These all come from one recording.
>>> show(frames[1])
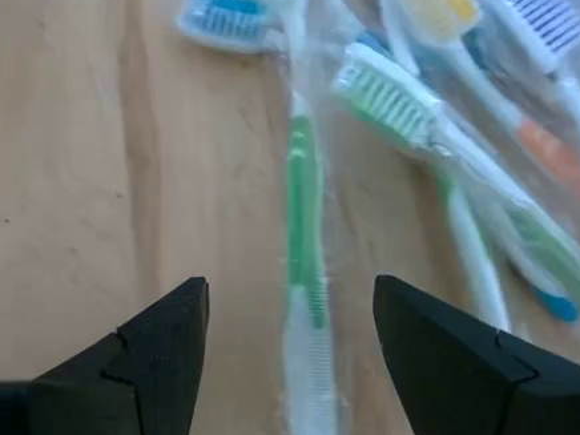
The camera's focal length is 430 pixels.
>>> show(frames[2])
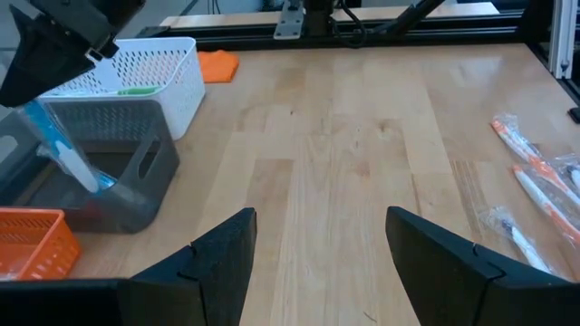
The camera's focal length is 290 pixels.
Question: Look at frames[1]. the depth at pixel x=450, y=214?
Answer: 0.150 metres.

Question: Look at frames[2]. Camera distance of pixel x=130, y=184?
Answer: 0.280 metres.

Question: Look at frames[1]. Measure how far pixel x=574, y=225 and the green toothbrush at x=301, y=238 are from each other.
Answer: 0.095 metres.

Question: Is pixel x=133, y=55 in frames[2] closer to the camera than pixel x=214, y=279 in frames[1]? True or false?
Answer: False.

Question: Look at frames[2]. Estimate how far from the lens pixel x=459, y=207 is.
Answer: 0.304 metres.

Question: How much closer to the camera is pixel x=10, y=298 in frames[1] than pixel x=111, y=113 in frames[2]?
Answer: 0.253 metres.

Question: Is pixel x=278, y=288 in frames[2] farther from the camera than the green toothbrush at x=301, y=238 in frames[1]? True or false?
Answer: True.

